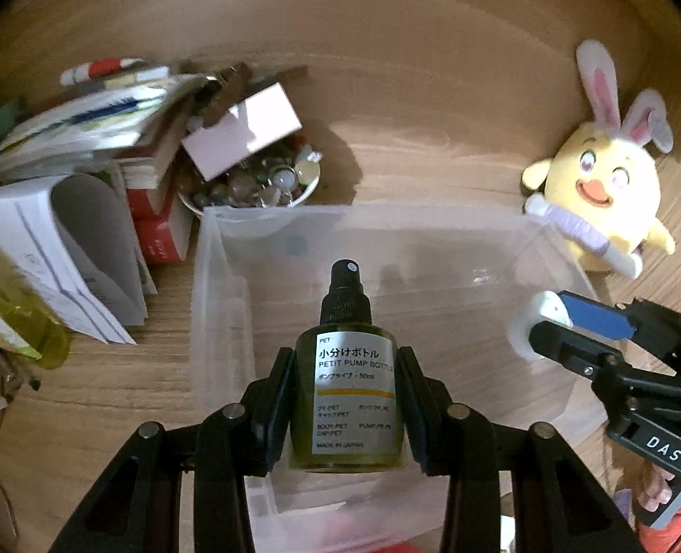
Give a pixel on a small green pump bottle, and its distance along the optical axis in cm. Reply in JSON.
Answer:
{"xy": [347, 388], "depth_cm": 8.4}

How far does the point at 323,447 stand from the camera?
0.07m

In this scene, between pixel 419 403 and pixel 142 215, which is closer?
pixel 419 403

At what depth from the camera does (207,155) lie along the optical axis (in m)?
0.16

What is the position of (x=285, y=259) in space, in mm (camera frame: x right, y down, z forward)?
(-35, -10, 184)

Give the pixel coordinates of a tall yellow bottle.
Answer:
(2, 298)

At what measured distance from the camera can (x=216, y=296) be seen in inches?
5.15

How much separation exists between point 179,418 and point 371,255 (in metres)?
0.17

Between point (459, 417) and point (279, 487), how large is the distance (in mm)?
123

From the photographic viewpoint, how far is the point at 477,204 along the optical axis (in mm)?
321

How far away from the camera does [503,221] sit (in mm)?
192

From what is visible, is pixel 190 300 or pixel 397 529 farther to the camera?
pixel 190 300

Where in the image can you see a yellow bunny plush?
[606, 196]

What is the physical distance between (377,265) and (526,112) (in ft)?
0.84

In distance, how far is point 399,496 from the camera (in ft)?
0.45

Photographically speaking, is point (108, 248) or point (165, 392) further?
point (165, 392)

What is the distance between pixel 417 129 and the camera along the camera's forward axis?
258 millimetres

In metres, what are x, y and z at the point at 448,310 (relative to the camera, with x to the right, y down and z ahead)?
(0.086, 0.027, 0.221)

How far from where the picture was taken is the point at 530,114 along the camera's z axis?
24.7 cm

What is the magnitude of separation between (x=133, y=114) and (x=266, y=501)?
8.27 inches

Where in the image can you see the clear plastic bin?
(213, 259)
